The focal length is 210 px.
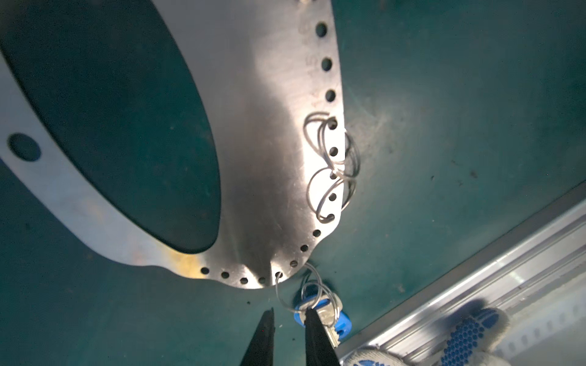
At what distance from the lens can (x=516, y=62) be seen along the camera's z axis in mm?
82

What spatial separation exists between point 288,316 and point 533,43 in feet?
0.524

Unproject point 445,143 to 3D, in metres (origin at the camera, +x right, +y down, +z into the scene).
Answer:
(0.071, -0.025, 0.092)

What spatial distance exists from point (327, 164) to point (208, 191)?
5.1 centimetres

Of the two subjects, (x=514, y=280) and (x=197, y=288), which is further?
(x=514, y=280)

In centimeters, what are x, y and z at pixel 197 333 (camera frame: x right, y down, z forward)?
(-5.2, 6.9, 11.7)

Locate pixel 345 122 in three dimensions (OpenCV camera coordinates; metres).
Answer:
(0.023, -0.030, 0.082)

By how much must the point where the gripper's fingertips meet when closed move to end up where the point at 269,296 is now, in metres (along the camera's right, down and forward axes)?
(-0.009, -0.003, 0.019)

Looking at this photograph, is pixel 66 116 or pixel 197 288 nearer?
pixel 66 116

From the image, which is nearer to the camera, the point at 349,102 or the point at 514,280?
the point at 349,102

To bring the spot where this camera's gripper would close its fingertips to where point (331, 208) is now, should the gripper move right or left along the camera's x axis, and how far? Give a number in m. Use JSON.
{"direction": "right", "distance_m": 0.021}

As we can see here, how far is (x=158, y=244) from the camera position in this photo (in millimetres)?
90

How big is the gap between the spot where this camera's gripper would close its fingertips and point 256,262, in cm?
2.9

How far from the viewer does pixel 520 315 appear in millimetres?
156

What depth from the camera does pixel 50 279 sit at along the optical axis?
3.53 inches

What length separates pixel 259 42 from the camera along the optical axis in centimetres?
6.7

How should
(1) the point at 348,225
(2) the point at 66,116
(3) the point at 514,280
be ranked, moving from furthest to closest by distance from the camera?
(3) the point at 514,280
(1) the point at 348,225
(2) the point at 66,116

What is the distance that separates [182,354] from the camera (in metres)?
0.122

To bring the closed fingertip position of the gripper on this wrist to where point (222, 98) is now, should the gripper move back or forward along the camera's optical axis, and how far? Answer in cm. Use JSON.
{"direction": "back", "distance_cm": 2.2}

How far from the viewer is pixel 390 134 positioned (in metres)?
0.086

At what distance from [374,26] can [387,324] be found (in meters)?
0.156

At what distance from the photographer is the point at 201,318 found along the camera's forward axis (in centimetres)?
11.2

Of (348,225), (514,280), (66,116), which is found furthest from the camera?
(514,280)

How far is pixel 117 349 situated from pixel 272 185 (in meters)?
0.123

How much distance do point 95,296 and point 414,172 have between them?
160mm

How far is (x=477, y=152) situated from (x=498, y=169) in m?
0.018

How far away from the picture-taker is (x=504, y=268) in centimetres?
13.3
